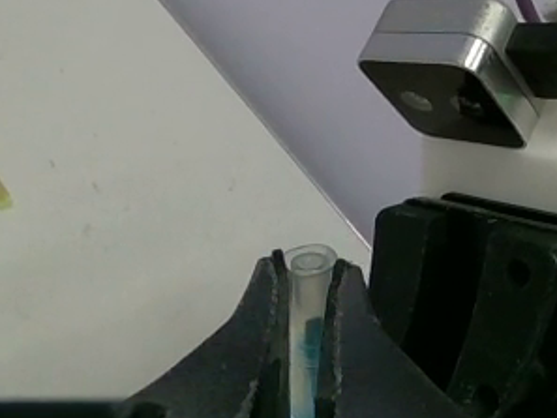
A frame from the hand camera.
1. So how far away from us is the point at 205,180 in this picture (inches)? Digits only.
27.1
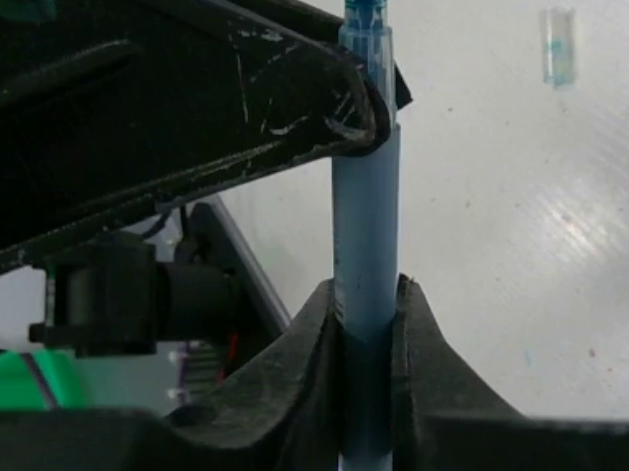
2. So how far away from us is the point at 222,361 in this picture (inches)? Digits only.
21.6
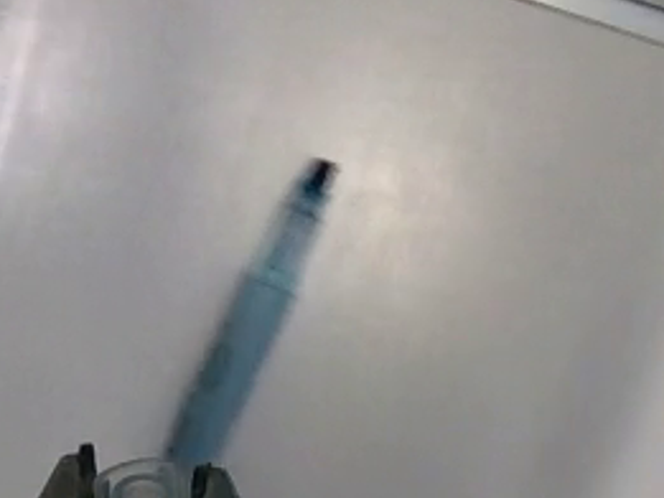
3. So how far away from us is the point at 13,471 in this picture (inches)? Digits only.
7.8
